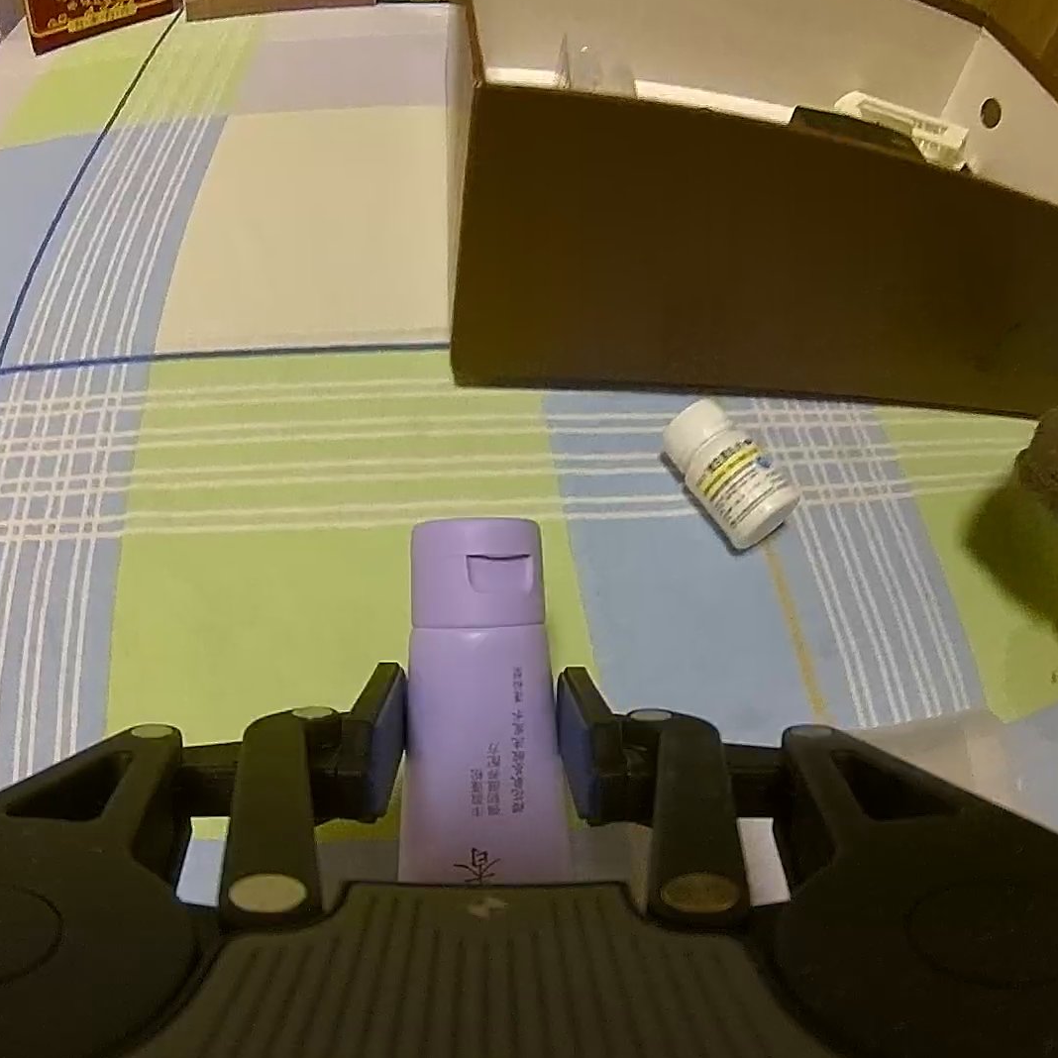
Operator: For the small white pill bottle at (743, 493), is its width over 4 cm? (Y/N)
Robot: N
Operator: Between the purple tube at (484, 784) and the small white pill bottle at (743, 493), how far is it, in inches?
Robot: Looks like 5.5 in.
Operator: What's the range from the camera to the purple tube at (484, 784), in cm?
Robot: 12.9 cm, roughly.
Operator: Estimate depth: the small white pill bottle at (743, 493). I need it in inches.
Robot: Approximately 9.0 in.
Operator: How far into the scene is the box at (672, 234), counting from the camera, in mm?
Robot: Its depth is about 206 mm.
